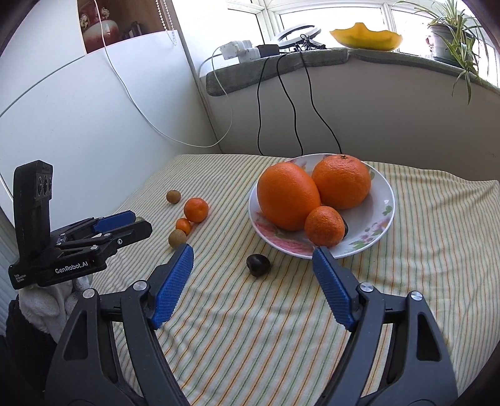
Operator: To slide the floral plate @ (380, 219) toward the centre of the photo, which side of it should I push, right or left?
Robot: right
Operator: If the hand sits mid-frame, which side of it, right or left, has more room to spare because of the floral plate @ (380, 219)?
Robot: left
